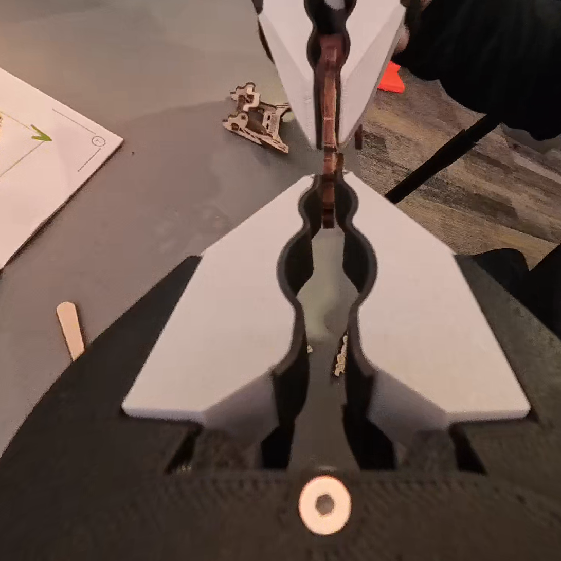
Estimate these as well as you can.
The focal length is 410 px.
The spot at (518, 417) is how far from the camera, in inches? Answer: Approximately 2.5 in.
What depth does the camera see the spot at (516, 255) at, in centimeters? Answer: Approximately 41.3 cm.
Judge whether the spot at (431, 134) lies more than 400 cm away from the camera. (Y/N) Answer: N.
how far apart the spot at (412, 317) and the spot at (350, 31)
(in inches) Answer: Approximately 5.2 in.
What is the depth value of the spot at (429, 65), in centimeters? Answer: Approximately 29.6 cm.
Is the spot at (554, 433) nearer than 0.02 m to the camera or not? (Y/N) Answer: N.
